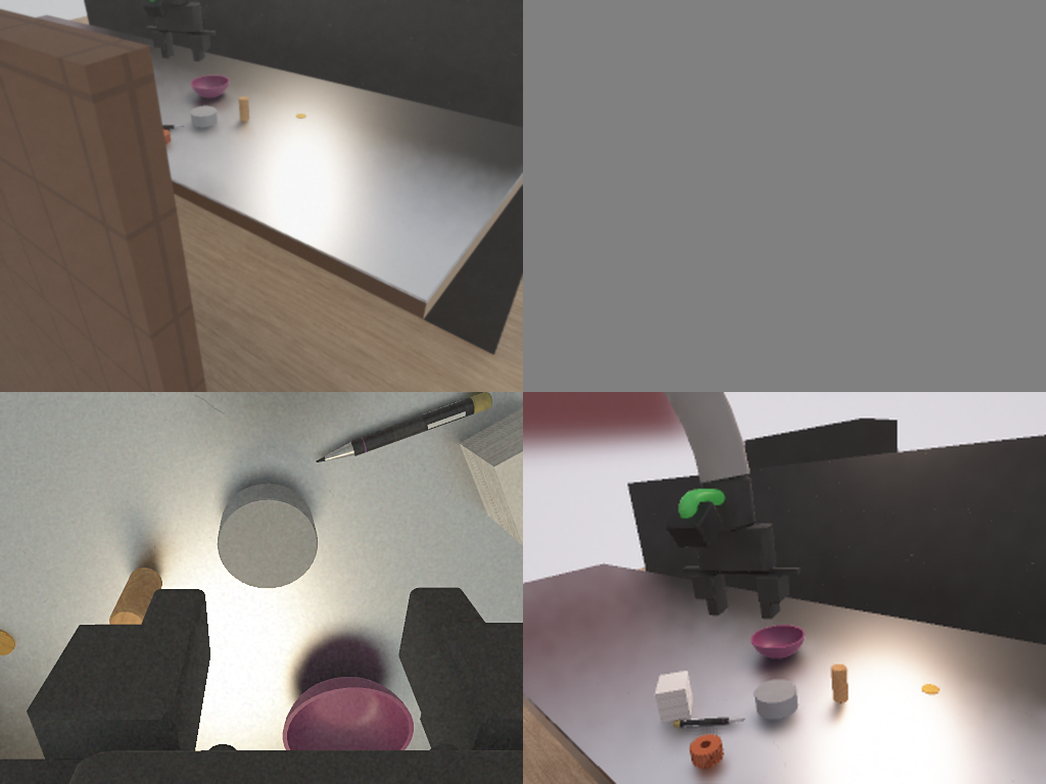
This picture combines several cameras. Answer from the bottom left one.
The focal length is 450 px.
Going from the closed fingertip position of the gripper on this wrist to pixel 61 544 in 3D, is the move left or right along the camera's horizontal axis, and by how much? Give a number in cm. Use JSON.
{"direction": "left", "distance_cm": 12.8}

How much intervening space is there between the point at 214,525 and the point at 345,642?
11.9 cm

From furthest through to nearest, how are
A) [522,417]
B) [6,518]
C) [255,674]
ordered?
[255,674] → [6,518] → [522,417]

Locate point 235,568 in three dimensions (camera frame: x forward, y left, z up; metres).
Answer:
(0.243, 0.014, 0.010)

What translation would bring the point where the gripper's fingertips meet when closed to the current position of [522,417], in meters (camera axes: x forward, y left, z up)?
(0.095, -0.113, 0.090)

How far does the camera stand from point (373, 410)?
22.2 cm

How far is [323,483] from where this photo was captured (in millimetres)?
242

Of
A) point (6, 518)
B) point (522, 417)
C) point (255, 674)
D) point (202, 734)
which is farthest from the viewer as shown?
point (202, 734)

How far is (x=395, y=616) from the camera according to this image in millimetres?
288

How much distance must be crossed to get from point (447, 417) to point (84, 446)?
182mm

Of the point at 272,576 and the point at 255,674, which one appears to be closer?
the point at 272,576

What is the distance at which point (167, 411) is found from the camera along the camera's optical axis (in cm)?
22.2

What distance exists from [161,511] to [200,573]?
4.4 centimetres

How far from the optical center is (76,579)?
0.895 feet

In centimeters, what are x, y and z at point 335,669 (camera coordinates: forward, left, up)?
(31.2, -5.1, -5.6)

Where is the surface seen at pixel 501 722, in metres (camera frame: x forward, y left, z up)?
(0.072, -0.039, -0.022)

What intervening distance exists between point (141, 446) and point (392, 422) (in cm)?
12.8

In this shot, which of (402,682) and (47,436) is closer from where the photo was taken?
(47,436)

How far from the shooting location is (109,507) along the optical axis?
0.816ft

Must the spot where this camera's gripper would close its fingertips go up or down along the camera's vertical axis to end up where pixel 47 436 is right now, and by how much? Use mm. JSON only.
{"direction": "up", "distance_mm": 86}

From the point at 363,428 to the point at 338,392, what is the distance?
2.2cm

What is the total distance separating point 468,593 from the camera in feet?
0.915

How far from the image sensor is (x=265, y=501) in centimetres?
22.2

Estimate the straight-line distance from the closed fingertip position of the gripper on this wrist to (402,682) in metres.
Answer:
0.226

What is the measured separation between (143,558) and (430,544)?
0.553ft

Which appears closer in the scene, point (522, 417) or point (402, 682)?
point (522, 417)

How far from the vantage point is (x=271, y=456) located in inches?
9.21
